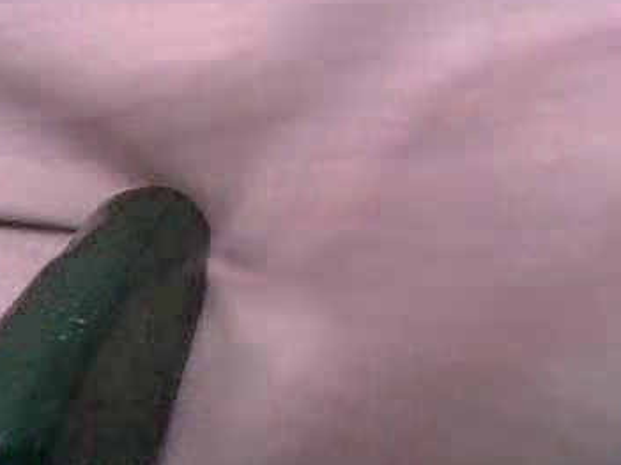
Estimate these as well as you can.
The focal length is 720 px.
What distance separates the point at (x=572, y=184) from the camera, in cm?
about 7.6 centimetres
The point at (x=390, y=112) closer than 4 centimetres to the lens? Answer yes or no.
no
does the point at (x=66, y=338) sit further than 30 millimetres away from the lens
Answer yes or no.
yes
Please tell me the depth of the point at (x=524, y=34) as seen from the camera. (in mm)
about 80 millimetres
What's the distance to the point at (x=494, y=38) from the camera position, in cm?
about 8.1 centimetres
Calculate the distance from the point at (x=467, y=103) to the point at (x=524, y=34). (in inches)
about 0.4 inches
